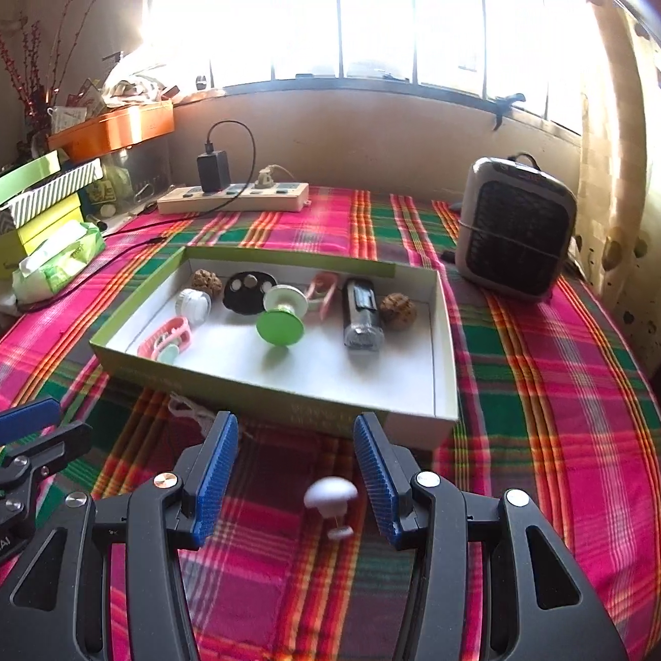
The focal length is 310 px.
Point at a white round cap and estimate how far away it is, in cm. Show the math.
Pixel: (194, 303)
Opposite edges: (182, 317), (205, 292)
Size in the image = √((205 - 182)² + (317 - 292)²) = 34 px
Real size ≈ 2.7 cm
Depth = focal length · real size / size in the image = 310 · 2.7 / 34 = 24.6 cm
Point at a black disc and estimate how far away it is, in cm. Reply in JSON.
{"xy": [250, 290], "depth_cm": 25.9}
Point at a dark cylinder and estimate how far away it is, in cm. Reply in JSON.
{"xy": [362, 316], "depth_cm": 22.3}
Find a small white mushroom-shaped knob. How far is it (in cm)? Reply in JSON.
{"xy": [330, 496], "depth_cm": 13.2}
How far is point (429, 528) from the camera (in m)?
0.059
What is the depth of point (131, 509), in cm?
6.3
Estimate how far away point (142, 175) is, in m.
0.538
